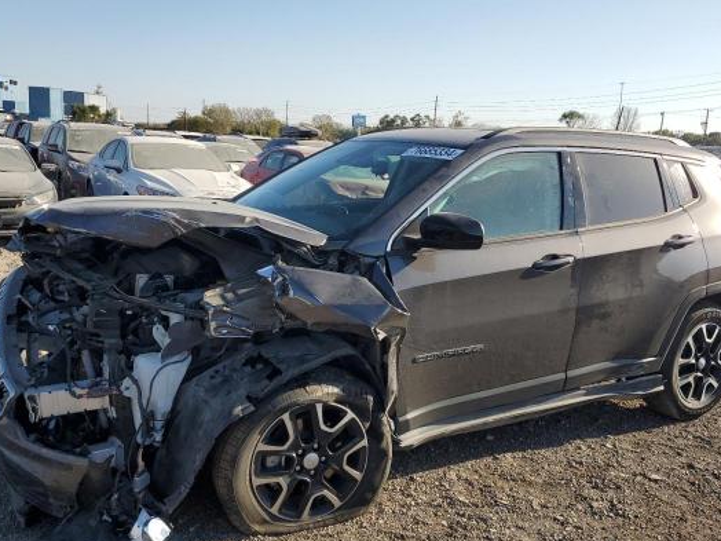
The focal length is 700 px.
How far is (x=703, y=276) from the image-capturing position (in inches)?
183

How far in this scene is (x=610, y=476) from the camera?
13.4ft

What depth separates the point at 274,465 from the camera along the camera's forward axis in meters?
3.22

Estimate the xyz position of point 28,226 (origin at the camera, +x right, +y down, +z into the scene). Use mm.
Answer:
(-1813, -240, 3830)

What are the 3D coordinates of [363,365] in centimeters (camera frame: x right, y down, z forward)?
(2, 46, 337)

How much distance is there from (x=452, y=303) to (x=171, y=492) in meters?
1.62

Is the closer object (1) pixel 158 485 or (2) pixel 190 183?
(1) pixel 158 485

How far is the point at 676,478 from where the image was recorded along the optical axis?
4.12m

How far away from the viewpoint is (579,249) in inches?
159

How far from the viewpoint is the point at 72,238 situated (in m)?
3.73

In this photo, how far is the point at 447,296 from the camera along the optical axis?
3.58 metres

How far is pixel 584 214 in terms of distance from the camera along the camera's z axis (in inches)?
163

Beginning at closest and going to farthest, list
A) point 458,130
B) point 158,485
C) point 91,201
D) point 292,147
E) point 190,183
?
point 158,485, point 91,201, point 458,130, point 190,183, point 292,147

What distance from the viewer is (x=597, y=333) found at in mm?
4188

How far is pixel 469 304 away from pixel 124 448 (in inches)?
71.3

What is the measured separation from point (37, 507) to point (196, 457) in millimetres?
756

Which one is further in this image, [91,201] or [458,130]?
[458,130]

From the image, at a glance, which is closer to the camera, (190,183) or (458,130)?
(458,130)

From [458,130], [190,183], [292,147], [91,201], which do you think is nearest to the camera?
[91,201]

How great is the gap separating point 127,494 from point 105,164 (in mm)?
9219

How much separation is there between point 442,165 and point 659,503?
7.19ft

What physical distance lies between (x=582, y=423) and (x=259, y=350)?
8.84ft

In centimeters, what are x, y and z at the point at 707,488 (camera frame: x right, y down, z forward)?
(200, 125, 402)
